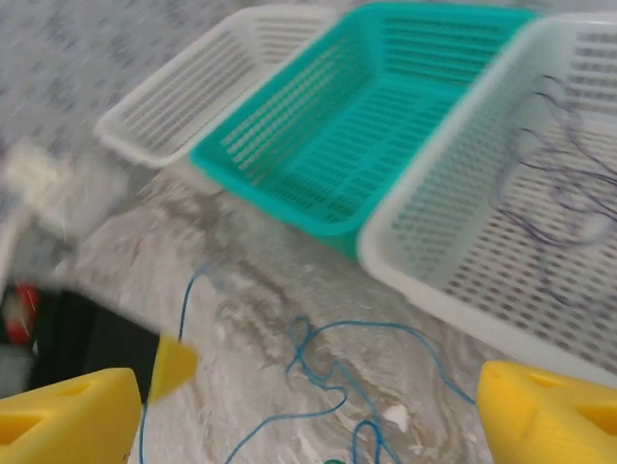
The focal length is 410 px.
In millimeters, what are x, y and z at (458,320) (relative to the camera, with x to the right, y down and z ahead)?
(93, 55, 258)

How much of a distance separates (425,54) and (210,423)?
1.685ft

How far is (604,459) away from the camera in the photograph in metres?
0.057

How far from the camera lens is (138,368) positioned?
0.637 feet

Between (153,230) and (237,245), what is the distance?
0.497ft

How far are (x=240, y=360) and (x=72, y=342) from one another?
0.825 ft

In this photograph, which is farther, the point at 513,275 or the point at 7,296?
the point at 513,275

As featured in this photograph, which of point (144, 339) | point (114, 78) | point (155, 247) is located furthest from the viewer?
point (114, 78)

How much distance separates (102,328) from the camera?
18.5 centimetres

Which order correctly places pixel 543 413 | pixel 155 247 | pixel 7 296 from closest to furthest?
pixel 543 413 < pixel 7 296 < pixel 155 247

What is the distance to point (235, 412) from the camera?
1.246 feet

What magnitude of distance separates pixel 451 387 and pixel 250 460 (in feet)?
0.587

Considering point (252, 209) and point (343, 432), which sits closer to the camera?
point (343, 432)

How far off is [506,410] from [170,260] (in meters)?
0.503

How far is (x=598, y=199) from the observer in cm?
38.5

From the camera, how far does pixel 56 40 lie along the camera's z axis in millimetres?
567

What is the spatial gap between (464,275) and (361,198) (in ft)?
0.515

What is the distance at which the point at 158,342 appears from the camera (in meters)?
0.203

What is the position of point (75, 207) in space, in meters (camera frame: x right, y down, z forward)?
(-0.108, -0.012, 0.189)

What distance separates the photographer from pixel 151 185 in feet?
2.156

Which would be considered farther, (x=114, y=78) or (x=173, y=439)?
(x=114, y=78)

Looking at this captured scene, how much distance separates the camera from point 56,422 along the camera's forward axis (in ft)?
0.220

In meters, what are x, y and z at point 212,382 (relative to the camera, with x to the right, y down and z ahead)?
(-0.095, 0.149, 0.406)
